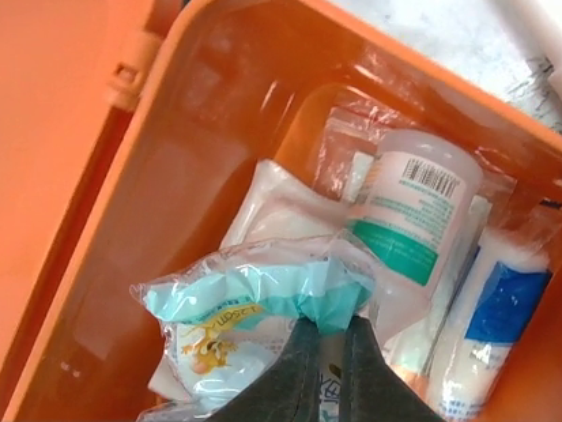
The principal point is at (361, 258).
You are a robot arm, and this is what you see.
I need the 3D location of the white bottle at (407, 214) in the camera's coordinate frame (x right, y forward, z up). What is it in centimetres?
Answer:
[1.7, 19.9, 1.6]
